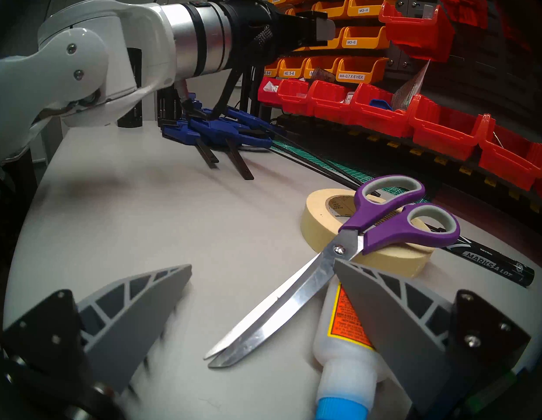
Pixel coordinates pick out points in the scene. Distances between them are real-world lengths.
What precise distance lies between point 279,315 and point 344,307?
0.108ft

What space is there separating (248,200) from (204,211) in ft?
0.175

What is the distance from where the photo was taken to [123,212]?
0.174 meters

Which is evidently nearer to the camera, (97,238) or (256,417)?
(256,417)

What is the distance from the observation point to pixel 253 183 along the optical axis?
277 mm

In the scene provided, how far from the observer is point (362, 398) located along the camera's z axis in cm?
6.1

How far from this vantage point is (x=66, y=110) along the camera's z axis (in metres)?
0.122

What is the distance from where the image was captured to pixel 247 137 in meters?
0.403

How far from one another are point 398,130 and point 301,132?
477 mm

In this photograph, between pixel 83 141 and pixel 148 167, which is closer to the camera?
pixel 148 167

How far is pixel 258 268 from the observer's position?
14.3 cm

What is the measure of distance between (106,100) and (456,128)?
52.5 centimetres

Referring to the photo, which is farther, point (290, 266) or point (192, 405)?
point (290, 266)

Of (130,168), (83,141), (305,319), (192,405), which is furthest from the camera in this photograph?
(83,141)

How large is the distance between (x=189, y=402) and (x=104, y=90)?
20.0cm

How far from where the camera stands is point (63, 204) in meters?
0.168

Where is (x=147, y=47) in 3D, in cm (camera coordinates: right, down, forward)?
(-10.7, -14.2, 15.6)

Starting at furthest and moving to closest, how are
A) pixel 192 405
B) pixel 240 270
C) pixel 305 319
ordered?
pixel 240 270, pixel 305 319, pixel 192 405

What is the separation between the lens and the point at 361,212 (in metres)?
0.149

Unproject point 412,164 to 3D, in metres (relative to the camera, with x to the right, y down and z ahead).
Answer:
(0.366, -0.117, 0.521)

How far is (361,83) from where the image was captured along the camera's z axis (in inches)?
13.55

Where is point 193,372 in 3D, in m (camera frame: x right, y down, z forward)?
(-0.033, 0.069, 0.080)

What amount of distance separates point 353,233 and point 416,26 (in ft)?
1.220
